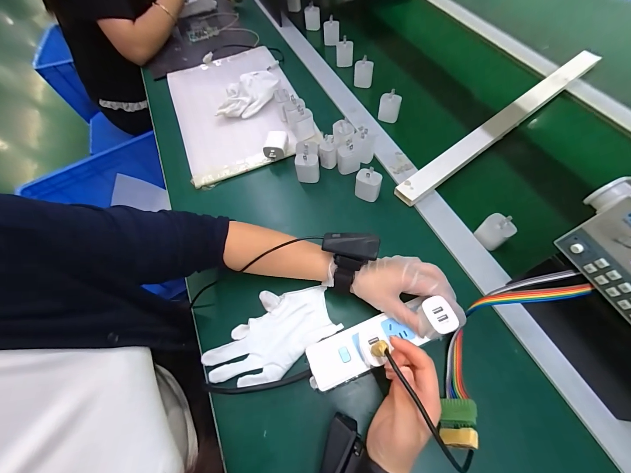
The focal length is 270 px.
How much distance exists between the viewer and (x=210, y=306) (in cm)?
41.4

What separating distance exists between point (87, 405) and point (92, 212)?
170mm

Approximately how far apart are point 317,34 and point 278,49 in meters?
0.141

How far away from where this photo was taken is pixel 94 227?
25.6 centimetres

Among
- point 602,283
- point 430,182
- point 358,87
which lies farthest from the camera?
point 358,87

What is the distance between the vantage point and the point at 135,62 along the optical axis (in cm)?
72.5

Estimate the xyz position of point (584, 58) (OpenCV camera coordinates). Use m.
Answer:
(0.580, -0.383, 0.582)

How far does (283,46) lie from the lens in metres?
0.745

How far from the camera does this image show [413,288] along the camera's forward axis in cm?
32.7

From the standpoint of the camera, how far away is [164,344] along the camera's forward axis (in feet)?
1.032

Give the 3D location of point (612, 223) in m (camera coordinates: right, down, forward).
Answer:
(0.263, -0.011, 0.239)

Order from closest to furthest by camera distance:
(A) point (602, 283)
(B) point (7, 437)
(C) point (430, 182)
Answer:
(B) point (7, 437)
(A) point (602, 283)
(C) point (430, 182)

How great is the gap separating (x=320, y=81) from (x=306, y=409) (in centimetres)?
69.5

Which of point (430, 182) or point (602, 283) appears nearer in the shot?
point (602, 283)

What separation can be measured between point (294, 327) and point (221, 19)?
0.935 m

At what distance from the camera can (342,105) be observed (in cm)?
61.3

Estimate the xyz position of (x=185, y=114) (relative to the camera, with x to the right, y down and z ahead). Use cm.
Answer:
(-40.1, -37.7, 83.2)

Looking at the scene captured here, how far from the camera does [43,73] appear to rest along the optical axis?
3.577 ft

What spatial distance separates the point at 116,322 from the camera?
0.834ft

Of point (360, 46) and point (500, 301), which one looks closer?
point (500, 301)

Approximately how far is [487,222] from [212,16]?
95.8cm

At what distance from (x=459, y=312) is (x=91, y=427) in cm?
36.3

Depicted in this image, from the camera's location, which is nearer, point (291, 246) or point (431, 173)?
point (291, 246)
